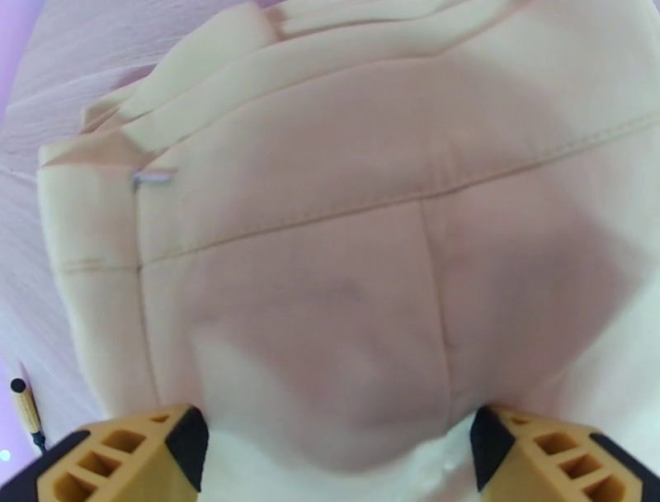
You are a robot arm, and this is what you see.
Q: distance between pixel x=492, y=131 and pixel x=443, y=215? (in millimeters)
29

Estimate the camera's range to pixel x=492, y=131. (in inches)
3.4

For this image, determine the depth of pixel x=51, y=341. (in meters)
0.156

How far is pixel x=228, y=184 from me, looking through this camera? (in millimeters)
104

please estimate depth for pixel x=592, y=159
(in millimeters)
78

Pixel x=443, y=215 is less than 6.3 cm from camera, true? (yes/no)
no

